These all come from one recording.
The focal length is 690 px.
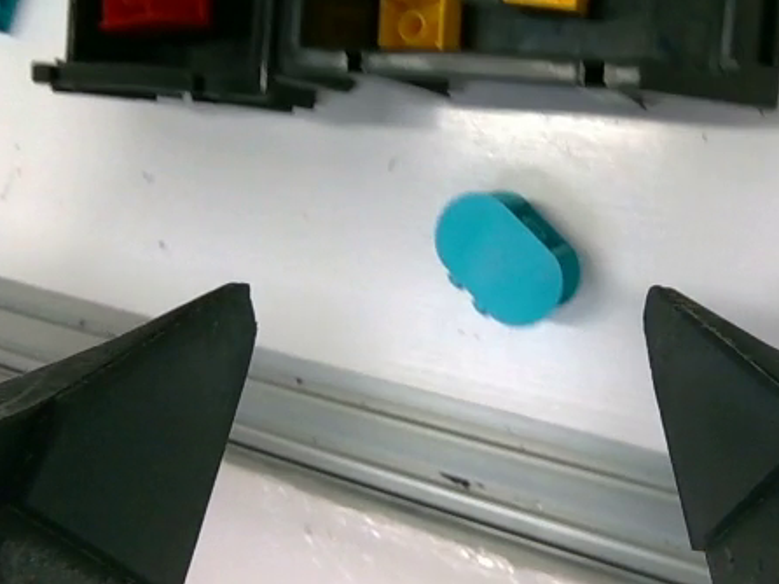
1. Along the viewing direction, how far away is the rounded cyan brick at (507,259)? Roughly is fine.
283 mm.
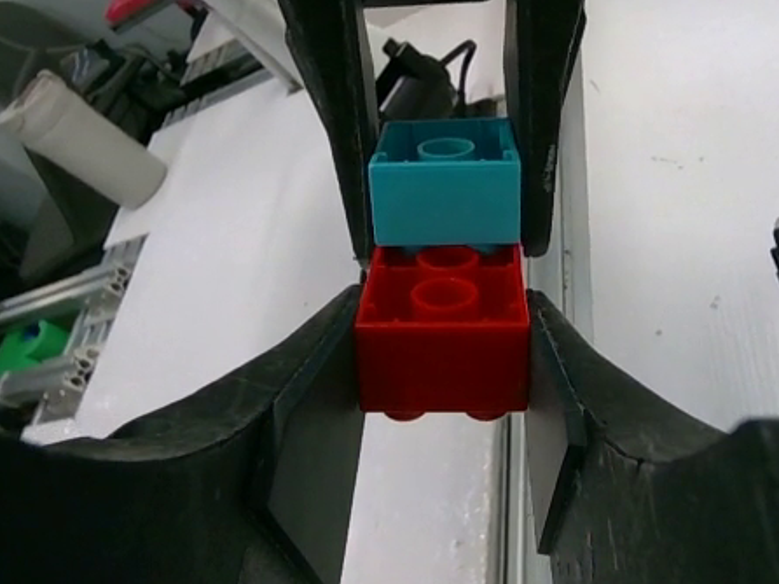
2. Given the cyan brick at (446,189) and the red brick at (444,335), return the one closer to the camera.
The red brick.
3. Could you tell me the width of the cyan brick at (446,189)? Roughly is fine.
31 mm.
